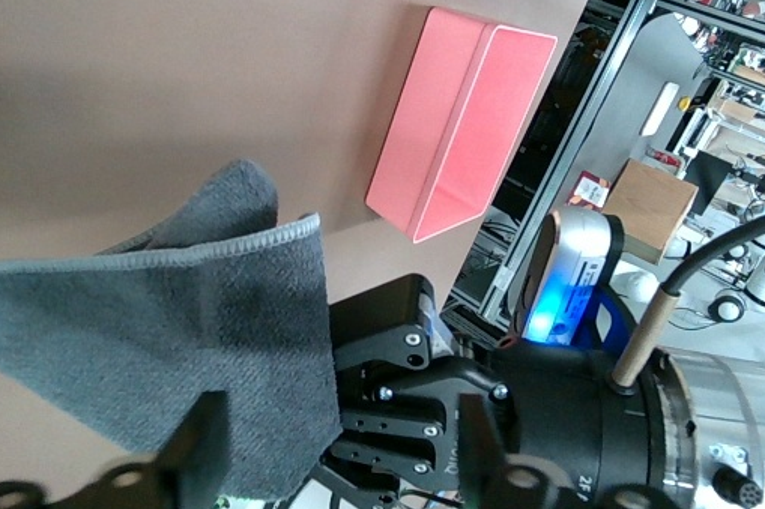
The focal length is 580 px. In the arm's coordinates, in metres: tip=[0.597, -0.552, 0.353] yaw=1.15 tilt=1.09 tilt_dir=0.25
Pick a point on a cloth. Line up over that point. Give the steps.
Cloth: pixel (211, 301)
Where the gripper would land: (220, 314)
Offset right in the image ≈ 0.001 m
Offset up in the image ≈ 0.004 m
Image right, in the arm's axes = (cos(yaw), sin(yaw)) = (cos(1.15), sin(1.15)) = (0.408, 0.913)
Image up, in the arm's axes = (-sin(yaw), cos(yaw)) = (-0.913, 0.408)
Move = offset right × image right + offset up × image up = 0.001 × (0.408, 0.913) + 0.004 × (-0.913, 0.408) = (-0.003, 0.003) m
New position = tip + move = (0.597, -0.552) + (-0.003, 0.003) = (0.594, -0.549) m
Distance to move = √((-0.003)² + 0.003²) = 0.004 m
Lined up before moving (within 0.02 m)? 0.004 < 0.02, so yes
